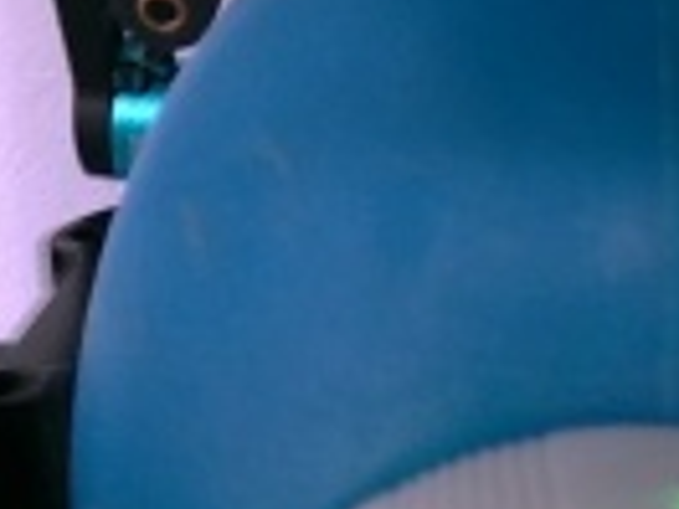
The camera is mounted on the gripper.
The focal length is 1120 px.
Q1. Please report the distance between the lens and the spot at pixel (306, 228). Answer in a sentence.
A1. It's 8.0cm away.

Q2. What distance separates the spot at pixel (177, 491) from the spot at pixel (578, 17)? Answer in a sentence.
A2. I'd say 4.5cm.

Q3. What's the distance between the spot at pixel (239, 485) and the spot at pixel (460, 347)? Tell me briefly.
A3. 1.9cm or so.

Q4. So how far away from us is the spot at pixel (378, 84) in this picture? Tell me briefly.
A4. Around 7.9cm.

Q5. Determine the distance from the spot at pixel (378, 84) to the spot at pixel (460, 290). Tell me briefly.
A5. Somewhere around 1.6cm.

Q6. Is the spot at pixel (460, 290) less than 14cm away from where the picture was taken?
A6. yes

Q7. What's the depth of the spot at pixel (460, 347) in this frame? Tell me briefly.
A7. Close to 7.7cm.

